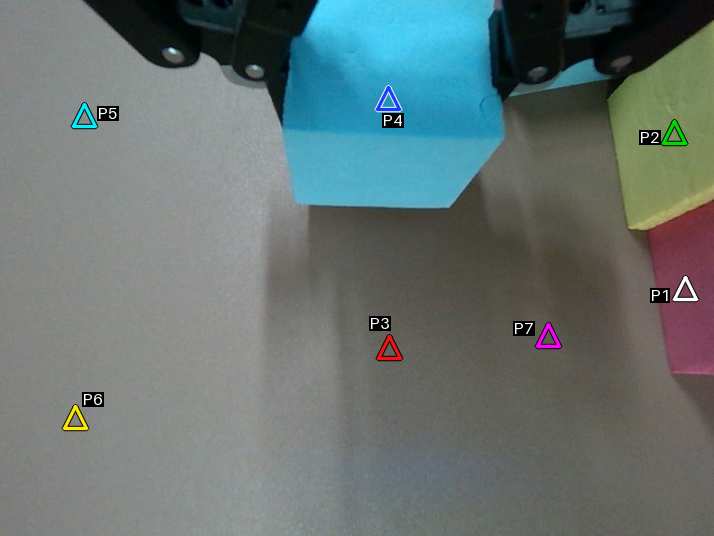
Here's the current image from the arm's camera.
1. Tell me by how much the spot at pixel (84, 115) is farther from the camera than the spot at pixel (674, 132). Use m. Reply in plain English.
The gap is 0.04 metres.
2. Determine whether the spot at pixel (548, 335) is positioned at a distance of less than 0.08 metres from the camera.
no
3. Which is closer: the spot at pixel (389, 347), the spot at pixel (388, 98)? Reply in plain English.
Should be the spot at pixel (388, 98).
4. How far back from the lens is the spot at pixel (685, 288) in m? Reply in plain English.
It's 0.17 metres away.
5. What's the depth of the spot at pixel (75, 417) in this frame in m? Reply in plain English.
Approximately 0.17 metres.
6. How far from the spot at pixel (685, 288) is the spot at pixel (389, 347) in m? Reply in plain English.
Somewhere around 0.12 metres.
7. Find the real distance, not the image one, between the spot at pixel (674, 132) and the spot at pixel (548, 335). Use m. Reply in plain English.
Close to 0.09 metres.
